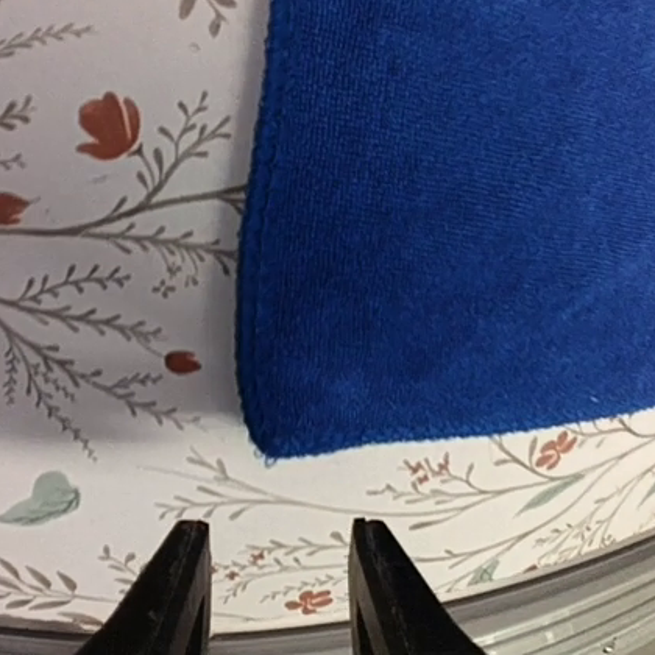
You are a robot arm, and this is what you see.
Input: How far are you from the blue towel at 513,222? Measure from the fingertips. Measure in cm.
Output: 8.5 cm
